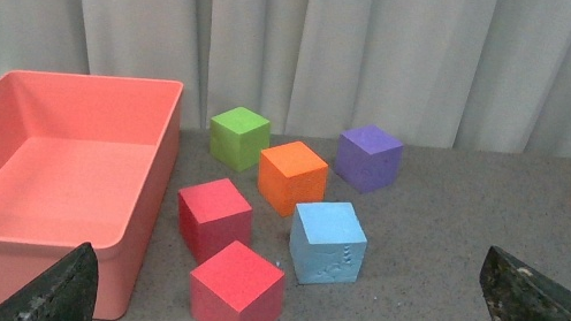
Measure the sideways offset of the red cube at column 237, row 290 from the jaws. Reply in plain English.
The horizontal offset in the image from the tool tip to the red cube at column 237, row 290 is 1.5 centimeters left.

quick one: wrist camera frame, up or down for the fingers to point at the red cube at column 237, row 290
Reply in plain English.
In the wrist camera frame, the gripper points at the red cube at column 237, row 290 by going down.

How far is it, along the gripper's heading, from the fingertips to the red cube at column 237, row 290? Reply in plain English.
In the gripper's forward direction, the gap from the tips to the red cube at column 237, row 290 measures 20.0 centimeters.

